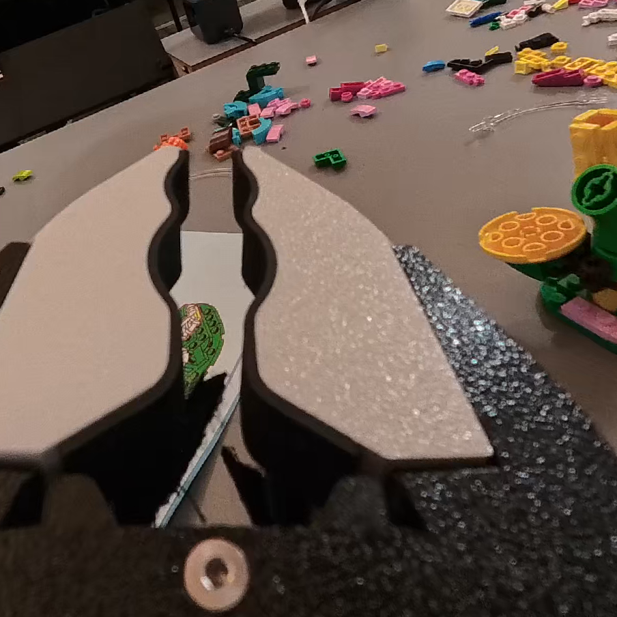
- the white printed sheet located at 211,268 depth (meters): 0.265
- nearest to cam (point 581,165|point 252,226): point 252,226
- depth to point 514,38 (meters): 0.390
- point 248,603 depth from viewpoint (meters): 0.054
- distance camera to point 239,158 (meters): 0.116
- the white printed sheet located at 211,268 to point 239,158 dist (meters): 0.154
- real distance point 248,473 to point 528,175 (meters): 0.187
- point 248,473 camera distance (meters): 0.188
